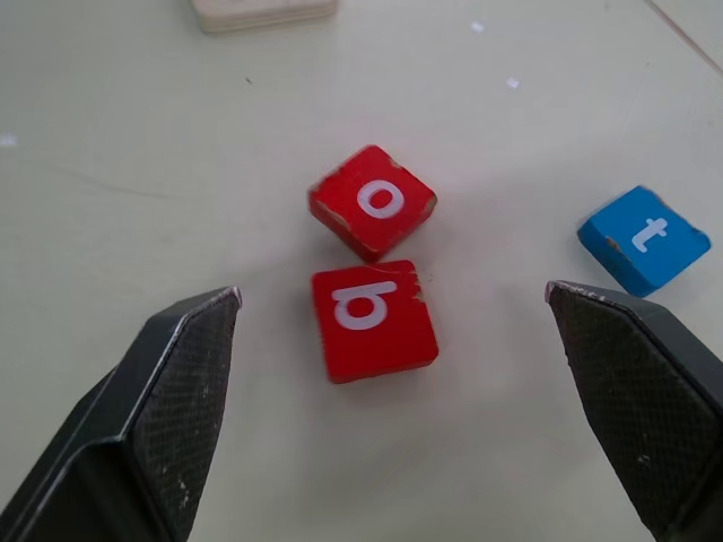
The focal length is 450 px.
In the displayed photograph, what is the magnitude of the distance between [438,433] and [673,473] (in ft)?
0.207

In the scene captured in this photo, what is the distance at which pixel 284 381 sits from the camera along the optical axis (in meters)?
0.121

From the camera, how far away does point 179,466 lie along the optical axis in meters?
0.067

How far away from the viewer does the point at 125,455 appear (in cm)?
5.7

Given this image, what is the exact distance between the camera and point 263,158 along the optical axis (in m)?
0.157

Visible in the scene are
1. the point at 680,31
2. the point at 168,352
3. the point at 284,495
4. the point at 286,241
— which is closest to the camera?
the point at 168,352

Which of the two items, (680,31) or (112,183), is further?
(680,31)

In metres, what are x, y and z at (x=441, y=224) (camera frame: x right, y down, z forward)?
(0.029, -0.016, 0.153)

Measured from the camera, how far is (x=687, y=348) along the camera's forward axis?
0.215 ft

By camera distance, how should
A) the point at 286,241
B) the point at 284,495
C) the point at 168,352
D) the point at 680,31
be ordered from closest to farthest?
1. the point at 168,352
2. the point at 284,495
3. the point at 286,241
4. the point at 680,31

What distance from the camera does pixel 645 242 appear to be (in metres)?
0.146

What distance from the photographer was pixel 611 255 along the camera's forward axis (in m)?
0.147

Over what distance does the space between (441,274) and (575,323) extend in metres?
0.056

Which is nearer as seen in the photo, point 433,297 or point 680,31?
point 433,297

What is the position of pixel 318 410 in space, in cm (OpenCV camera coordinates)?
(-1.0, 3.7, 11.9)

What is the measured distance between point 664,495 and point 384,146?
134mm

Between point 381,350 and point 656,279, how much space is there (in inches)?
3.69

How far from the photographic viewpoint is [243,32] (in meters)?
0.184

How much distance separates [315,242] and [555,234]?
0.083m

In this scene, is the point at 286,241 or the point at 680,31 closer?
the point at 286,241

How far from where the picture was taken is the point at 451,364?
130mm

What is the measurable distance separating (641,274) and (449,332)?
66 mm

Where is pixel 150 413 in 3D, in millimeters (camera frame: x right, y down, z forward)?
(-28, 20, 61)
